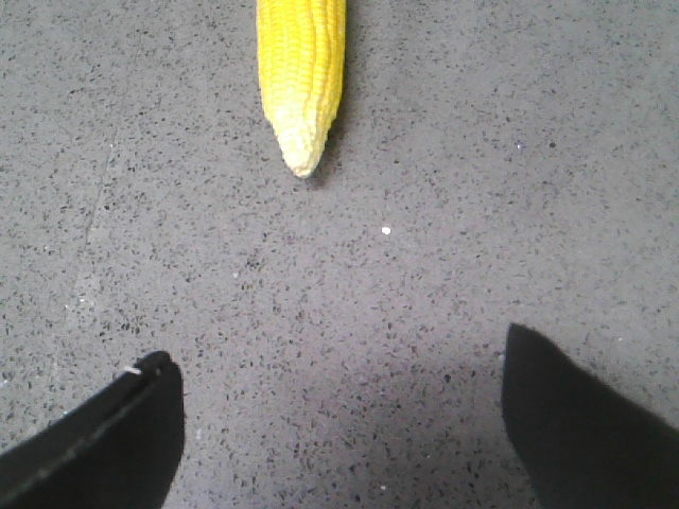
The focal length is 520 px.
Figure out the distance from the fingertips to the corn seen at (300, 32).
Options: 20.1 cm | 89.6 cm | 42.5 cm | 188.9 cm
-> 20.1 cm
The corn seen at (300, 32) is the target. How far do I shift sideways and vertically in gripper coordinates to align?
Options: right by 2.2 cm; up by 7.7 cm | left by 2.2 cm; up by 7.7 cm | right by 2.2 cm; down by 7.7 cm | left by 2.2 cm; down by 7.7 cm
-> left by 2.2 cm; up by 7.7 cm
